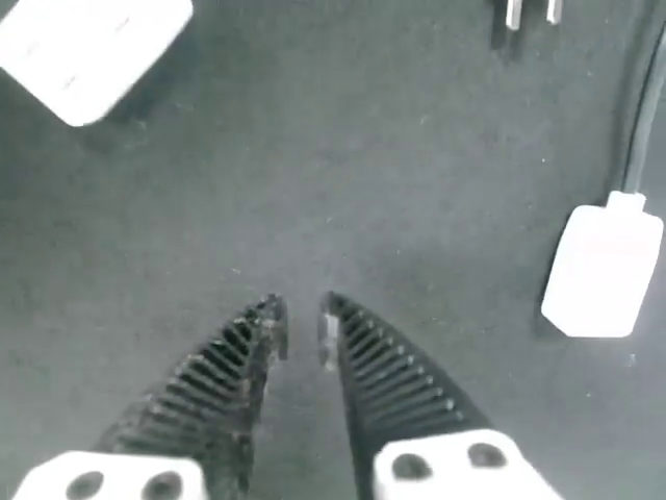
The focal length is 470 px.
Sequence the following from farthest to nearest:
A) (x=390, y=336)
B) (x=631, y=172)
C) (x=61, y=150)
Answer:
(x=631, y=172), (x=61, y=150), (x=390, y=336)

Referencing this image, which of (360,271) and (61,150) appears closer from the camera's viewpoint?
(61,150)

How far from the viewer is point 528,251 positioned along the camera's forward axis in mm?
194

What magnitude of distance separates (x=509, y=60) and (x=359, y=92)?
0.173 feet

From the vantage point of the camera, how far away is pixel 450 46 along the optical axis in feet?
0.520

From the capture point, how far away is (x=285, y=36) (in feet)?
0.496

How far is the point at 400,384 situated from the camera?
0.098 meters

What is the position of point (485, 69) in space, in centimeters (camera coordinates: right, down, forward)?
(5.4, -6.0, 16.3)

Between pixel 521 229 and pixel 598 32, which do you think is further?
pixel 521 229

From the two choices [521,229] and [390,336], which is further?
[521,229]

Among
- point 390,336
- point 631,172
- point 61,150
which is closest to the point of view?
point 390,336

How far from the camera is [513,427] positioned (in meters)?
0.233

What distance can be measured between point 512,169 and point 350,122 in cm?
6.5

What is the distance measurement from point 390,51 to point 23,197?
133 mm

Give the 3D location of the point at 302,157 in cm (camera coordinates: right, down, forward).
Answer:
(-0.9, -3.0, 16.7)

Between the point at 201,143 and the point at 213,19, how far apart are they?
0.039 metres

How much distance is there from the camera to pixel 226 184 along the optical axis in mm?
167

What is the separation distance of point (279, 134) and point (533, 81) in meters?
0.091

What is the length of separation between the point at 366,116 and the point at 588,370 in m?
0.162

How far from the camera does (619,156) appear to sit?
182 mm

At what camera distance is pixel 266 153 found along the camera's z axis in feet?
0.541

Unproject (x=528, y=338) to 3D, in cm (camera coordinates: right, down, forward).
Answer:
(9.0, 4.2, 21.2)

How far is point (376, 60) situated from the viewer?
0.516 feet
